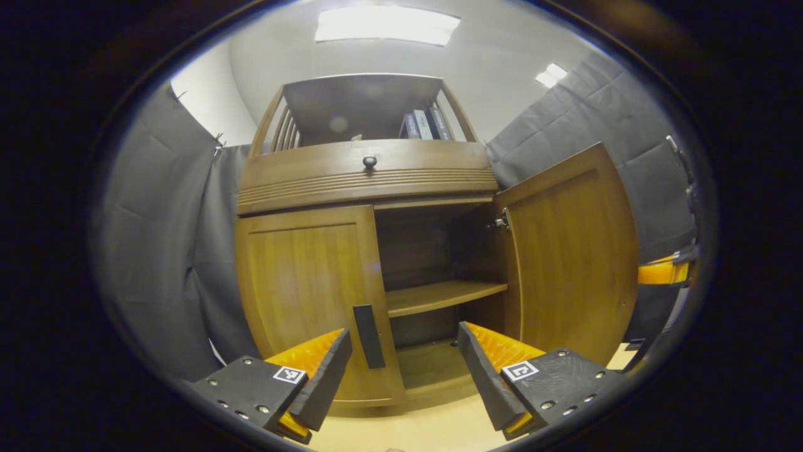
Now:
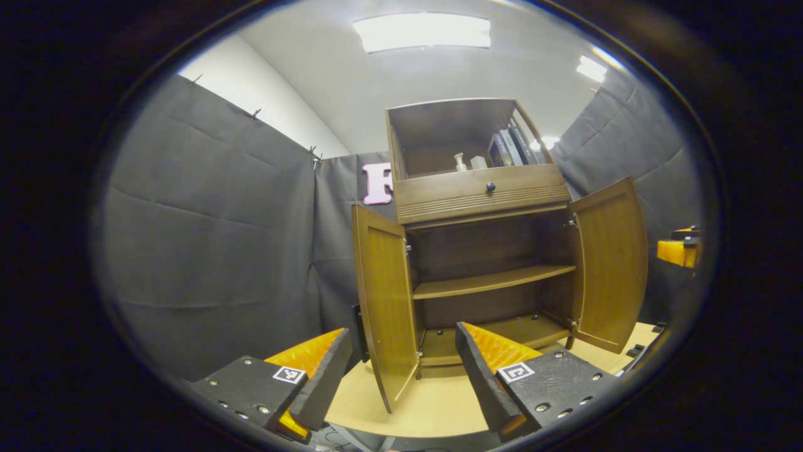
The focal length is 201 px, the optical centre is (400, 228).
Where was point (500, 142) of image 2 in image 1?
[411, 123]
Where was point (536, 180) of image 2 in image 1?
[448, 159]
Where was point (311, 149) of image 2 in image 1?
[217, 136]
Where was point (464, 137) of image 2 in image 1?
[372, 120]
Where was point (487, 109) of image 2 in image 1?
[405, 87]
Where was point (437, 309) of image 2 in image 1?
hidden
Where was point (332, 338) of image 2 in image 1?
on the gripper
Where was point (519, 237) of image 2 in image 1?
[427, 243]
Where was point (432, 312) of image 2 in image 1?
hidden
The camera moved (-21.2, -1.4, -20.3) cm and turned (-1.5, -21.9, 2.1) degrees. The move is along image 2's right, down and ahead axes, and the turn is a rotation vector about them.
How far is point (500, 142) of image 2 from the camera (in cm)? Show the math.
Same point in image 1: (411, 123)
Lens distortion: too large to triangulate
Estimated depth ≈ 81.8 cm
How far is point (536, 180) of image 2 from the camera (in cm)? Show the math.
Same point in image 1: (448, 159)
Lens distortion: too large to triangulate
Estimated depth ≈ 56.5 cm
